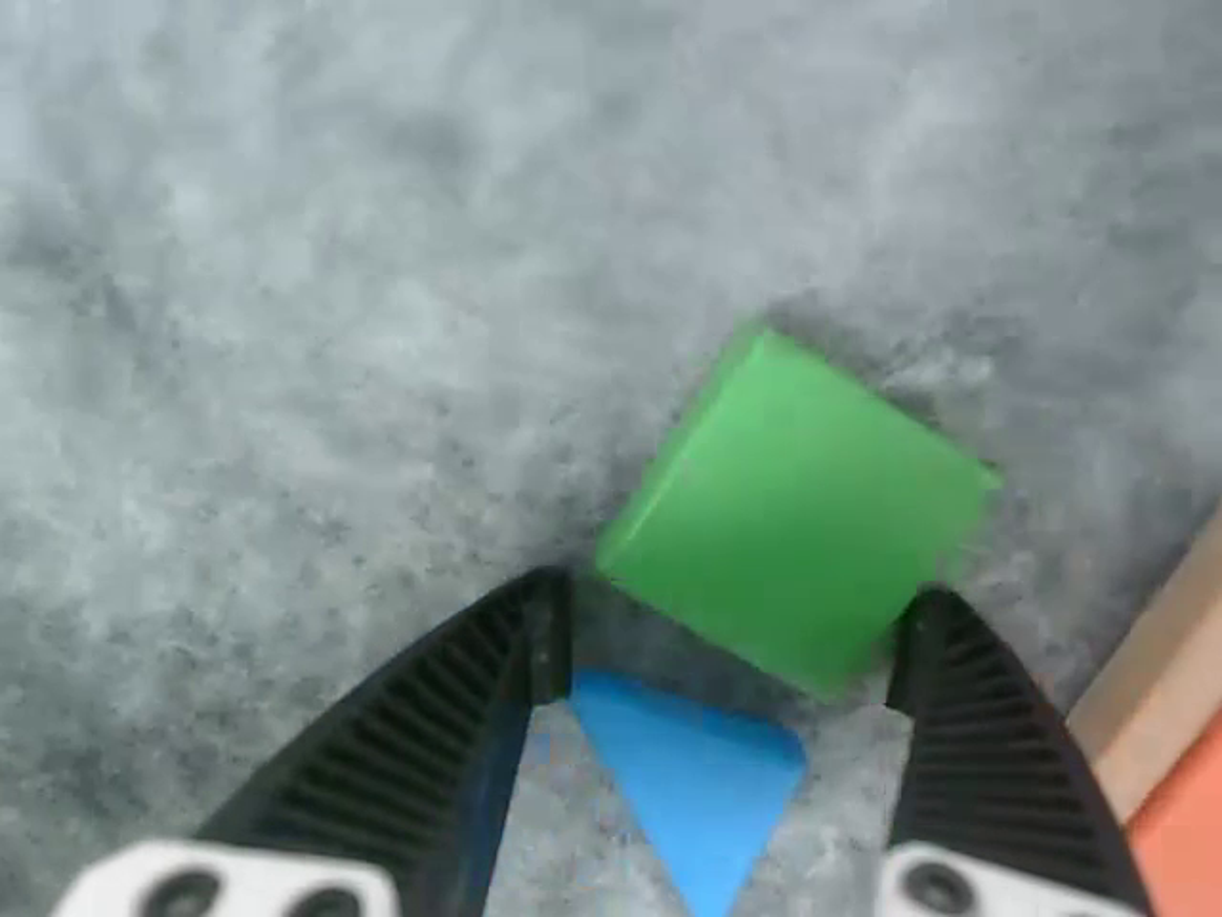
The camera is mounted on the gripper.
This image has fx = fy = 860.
From this photo, how wide is the green square at [795, 511]?
Answer:
The width of the green square at [795, 511] is 1.4 inches.
Give the depth of the green square at [795, 511] relative to the camera.
Answer:
The camera depth at the green square at [795, 511] is 4.1 inches.
